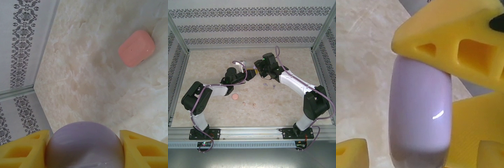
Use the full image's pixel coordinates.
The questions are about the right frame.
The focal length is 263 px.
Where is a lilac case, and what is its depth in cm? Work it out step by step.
Pixel: (420, 122)
Edges: (388, 115), (451, 118)
Apparent size = sqrt((451 - 388)**2 + (118 - 115)**2) = 63 px
Real size ~ 2.0 cm
Distance = focal length * real size / apparent size = 263 * 2.0 / 63 = 8.3 cm
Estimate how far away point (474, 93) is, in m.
0.673
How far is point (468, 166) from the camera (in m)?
0.107
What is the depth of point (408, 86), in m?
0.081
